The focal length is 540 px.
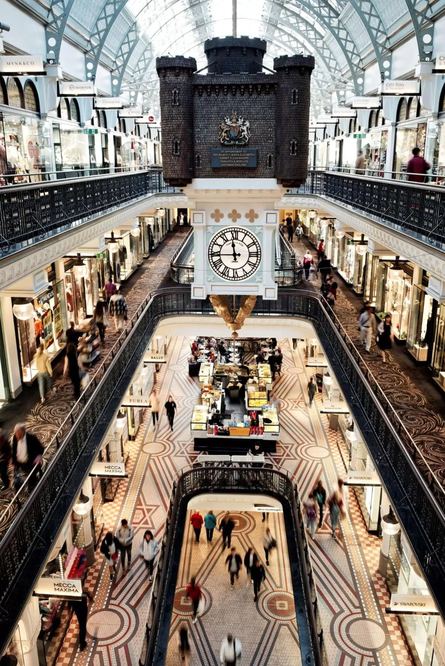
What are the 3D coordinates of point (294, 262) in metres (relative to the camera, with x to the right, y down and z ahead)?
(2.94, -2.88, 21.91)

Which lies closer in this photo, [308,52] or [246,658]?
[246,658]

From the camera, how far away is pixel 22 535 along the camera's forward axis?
648cm

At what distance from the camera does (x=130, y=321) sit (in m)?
17.1

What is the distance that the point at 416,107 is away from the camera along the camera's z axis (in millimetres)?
17915

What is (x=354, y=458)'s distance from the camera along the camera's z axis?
626 inches

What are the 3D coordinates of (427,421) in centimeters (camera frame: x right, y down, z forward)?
(390, 167, 1025)

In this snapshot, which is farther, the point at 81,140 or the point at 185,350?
the point at 185,350

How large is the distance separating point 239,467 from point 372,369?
5247 millimetres

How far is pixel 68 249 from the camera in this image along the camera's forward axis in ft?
35.2

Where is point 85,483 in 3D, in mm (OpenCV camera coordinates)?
(-3183, 3507, 12596)

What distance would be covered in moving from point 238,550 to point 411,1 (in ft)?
53.0

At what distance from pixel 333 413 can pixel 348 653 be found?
231 inches

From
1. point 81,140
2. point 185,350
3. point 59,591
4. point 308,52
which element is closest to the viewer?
point 59,591

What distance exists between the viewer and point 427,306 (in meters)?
13.7

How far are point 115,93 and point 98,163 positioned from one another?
3.83 m

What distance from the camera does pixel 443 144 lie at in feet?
49.5

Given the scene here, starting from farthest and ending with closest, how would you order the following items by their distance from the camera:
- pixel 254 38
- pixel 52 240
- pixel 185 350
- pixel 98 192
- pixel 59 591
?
pixel 185 350, pixel 98 192, pixel 254 38, pixel 52 240, pixel 59 591

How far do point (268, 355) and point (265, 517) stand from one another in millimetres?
11752

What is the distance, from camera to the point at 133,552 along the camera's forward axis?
545 inches

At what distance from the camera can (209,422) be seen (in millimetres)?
19508

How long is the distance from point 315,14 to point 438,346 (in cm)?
2114

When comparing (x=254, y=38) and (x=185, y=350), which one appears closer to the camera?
(x=254, y=38)
